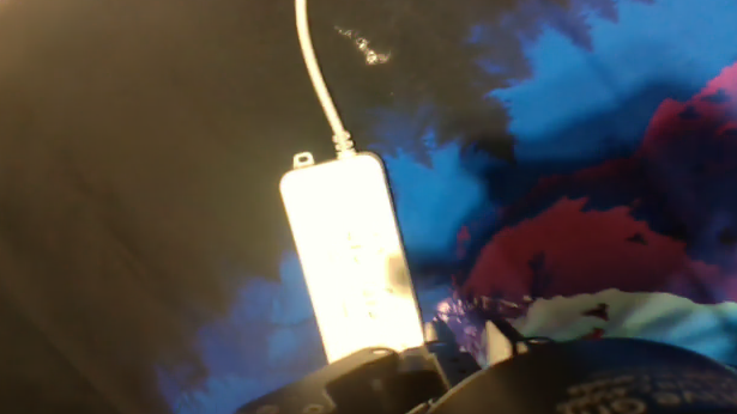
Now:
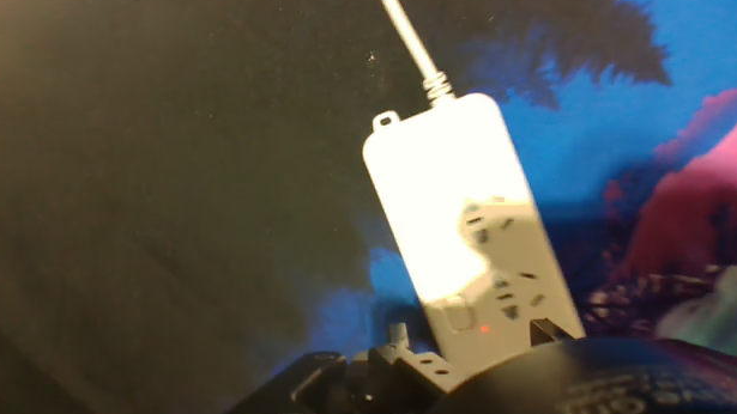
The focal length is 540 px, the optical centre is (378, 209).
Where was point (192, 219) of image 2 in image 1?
[146, 211]
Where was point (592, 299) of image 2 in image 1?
[439, 308]
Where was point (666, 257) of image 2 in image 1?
[495, 286]
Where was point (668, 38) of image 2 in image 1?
[519, 128]
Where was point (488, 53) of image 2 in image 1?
[386, 119]
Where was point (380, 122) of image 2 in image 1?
[299, 159]
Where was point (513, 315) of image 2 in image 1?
[375, 316]
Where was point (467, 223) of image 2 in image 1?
[351, 247]
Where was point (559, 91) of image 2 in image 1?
[434, 155]
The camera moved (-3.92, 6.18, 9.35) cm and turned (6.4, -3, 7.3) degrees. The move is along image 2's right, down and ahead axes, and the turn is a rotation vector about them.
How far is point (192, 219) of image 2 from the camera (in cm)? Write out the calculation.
Same point in image 1: (146, 211)
Lens distortion: small
Corrected for the turn = (146, 211) rotated by (-6.4, 3, -7.3) degrees = (183, 298)
Disparity in y = 298 - 219 = 79 px
Pixels from centre = 298 - 209 = 89 px
Depth = (focal length * move down - pixels from centre * move ahead) / disparity = (540 * 6.18 - 89 * 9.35) / 79 = (3337.2 - 832.15) / 79 = 2505.05 / 79 = 31.7 cm
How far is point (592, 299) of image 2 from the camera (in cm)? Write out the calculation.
Same point in image 1: (439, 308)
Lens distortion: small
Corrected for the turn = (439, 308) rotated by (-6.4, 3, -7.3) degrees = (486, 362)
Disparity in x = 486 - 592 = -106 px
Pixels from centre = 486 - 378 = 108 px
Depth = (focal length * move right - pixels from centre * move ahead) / disparity = (540 * (-3.92) - 108 * 9.35) / (-106) = (-2116.8 - 1009.8) / (-106) = -3126.6 / (-106) = 29.5 cm
